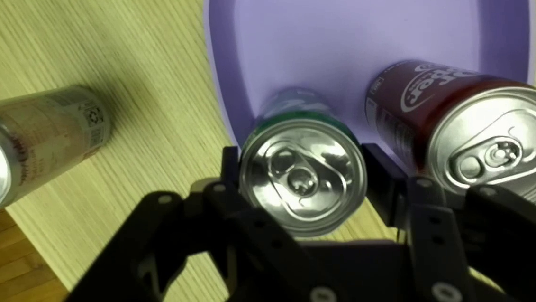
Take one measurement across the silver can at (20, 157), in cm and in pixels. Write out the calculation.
Real span ~ 5.3 cm
Edges: (7, 99), (28, 193)
Apparent span = sqrt((28 - 7)**2 + (193 - 99)**2) = 96 px
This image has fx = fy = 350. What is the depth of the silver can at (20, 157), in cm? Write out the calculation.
Distance from the camera = focal length * real span / apparent span = 350 * 5.3 / 96 = 19.3 cm
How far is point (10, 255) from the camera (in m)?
1.212
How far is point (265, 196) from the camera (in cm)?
15.8
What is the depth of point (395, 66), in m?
0.220
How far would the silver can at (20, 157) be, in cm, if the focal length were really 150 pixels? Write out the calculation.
Distance from the camera = focal length * real span / apparent span = 150 * 5.3 / 96 = 8.3 cm
